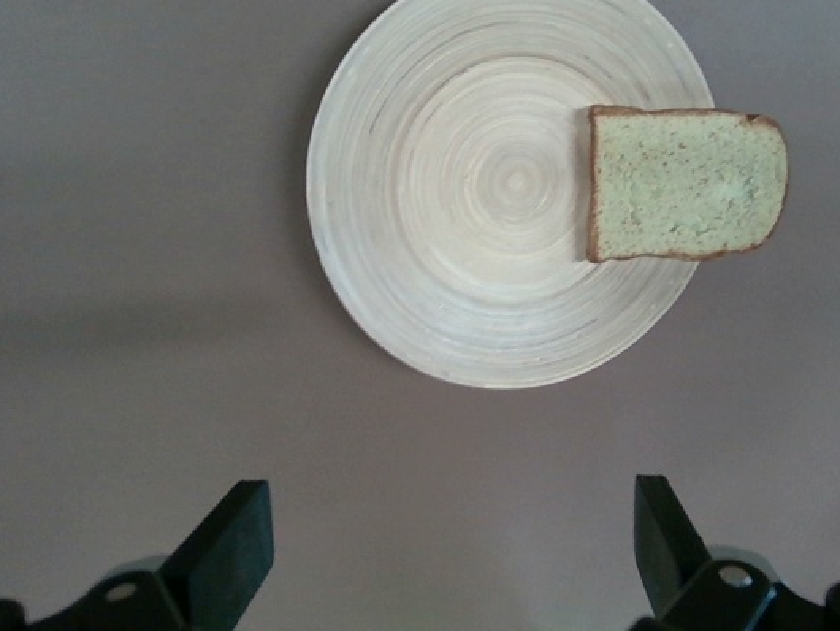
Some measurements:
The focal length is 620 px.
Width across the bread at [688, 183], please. My estimate is 14.0 cm.
